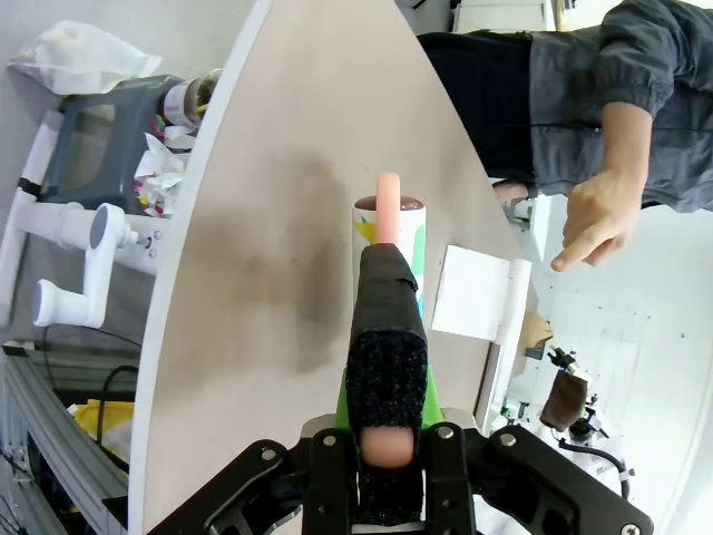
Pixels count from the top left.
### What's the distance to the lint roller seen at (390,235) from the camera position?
around 0.180 meters

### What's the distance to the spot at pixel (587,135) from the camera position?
around 0.576 meters

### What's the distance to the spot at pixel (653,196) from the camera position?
around 0.594 meters

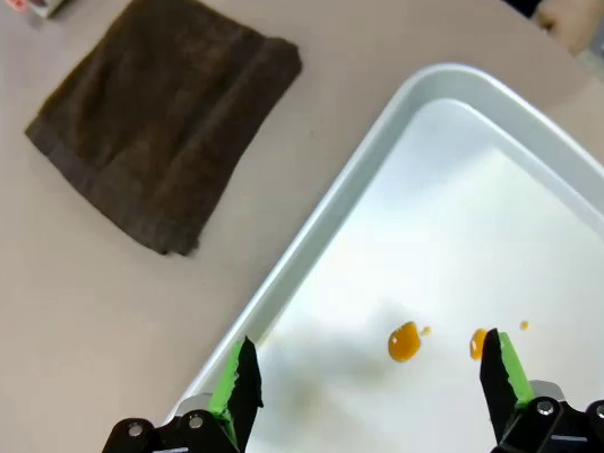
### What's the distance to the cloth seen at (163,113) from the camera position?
around 0.252 meters

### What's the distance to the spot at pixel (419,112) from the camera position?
around 0.263 meters

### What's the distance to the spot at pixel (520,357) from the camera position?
around 0.238 meters

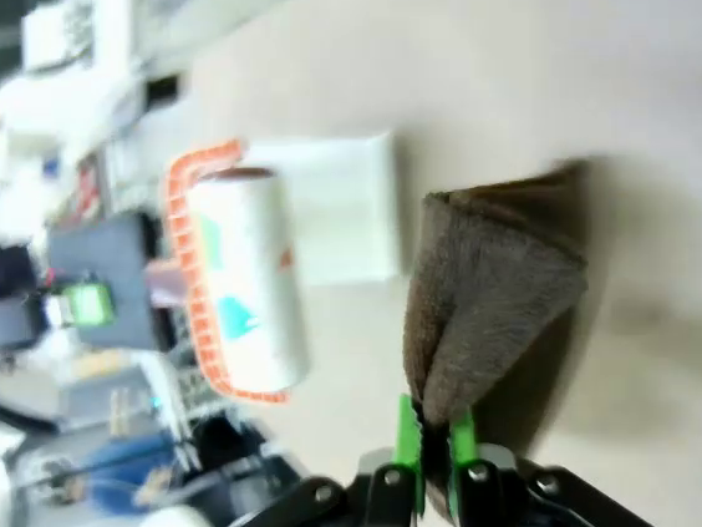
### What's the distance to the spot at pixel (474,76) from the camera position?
around 0.239 meters

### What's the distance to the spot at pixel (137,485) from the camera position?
around 2.014 meters

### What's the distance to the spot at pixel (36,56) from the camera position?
around 3.104 meters

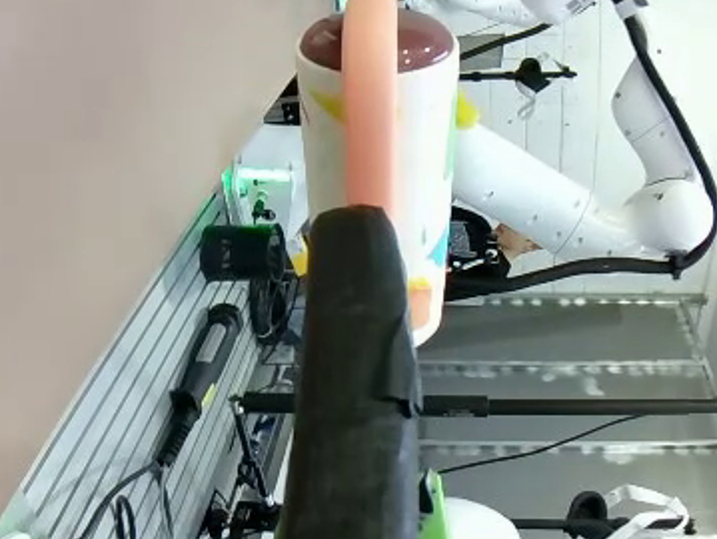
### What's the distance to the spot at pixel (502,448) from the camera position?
around 3.810 meters

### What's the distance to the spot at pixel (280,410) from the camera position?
around 0.834 meters

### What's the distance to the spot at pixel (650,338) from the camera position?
around 4.434 meters

